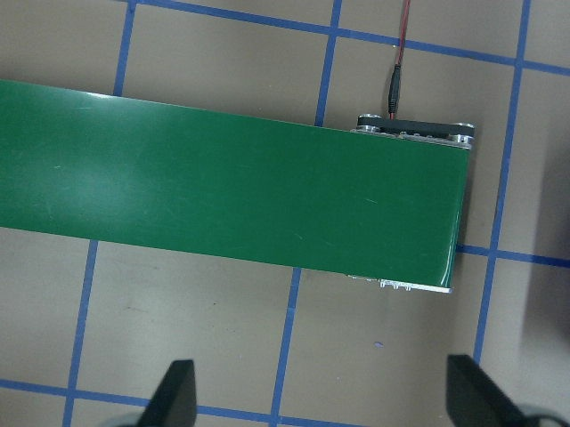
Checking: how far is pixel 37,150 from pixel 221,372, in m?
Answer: They're about 0.316 meters apart.
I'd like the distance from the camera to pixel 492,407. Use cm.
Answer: Looks like 11.2 centimeters.
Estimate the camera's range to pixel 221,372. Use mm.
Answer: Roughly 493 millimeters from the viewpoint.
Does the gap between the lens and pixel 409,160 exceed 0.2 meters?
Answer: Yes.
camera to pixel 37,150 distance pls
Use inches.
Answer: Looks like 16.2 inches.
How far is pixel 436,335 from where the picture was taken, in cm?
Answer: Depth: 50.5 centimeters.
